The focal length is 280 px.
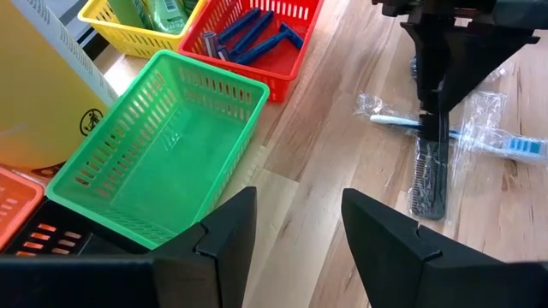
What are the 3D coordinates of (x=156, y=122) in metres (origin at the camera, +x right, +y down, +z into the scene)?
(-0.117, -0.033, 0.271)

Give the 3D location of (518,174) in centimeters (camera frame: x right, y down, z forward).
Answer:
(23.4, 1.7, 26.4)

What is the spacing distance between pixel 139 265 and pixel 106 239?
0.242 meters

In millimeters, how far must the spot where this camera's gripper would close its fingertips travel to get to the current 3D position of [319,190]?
152

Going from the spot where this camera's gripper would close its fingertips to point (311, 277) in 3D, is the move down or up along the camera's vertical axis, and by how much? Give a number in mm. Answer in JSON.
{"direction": "down", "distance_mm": 80}

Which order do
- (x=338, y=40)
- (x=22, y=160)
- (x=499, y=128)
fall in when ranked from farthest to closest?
(x=338, y=40)
(x=499, y=128)
(x=22, y=160)

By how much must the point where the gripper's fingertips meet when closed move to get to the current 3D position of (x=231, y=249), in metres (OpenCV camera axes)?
(-0.021, 0.004, -0.042)

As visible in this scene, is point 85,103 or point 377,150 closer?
point 85,103

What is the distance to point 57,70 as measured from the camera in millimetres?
180

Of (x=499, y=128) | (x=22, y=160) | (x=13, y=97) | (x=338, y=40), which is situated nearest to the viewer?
(x=13, y=97)

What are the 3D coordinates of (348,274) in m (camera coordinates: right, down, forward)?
(0.059, 0.097, 0.227)

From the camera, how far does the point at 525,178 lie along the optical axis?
0.262 meters

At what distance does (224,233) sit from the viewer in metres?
0.069

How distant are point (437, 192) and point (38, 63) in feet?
1.027

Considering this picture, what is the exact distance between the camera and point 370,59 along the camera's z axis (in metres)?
0.326

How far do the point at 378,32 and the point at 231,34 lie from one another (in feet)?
0.598

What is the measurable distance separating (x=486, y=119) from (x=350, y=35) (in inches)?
7.02

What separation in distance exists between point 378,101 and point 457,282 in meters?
0.266

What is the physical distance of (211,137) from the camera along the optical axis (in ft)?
0.911

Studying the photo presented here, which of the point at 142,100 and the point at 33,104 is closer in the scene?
the point at 33,104

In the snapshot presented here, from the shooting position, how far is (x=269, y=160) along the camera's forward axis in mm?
271

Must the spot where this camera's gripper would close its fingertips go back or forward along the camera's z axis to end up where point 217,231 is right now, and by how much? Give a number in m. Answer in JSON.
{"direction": "back", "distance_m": 0.040}

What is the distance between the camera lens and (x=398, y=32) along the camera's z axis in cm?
34.5

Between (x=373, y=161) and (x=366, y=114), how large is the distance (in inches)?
2.10

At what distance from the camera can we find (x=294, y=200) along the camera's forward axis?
0.253 m

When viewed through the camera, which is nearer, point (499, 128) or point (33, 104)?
point (33, 104)

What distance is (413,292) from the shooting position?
62 mm
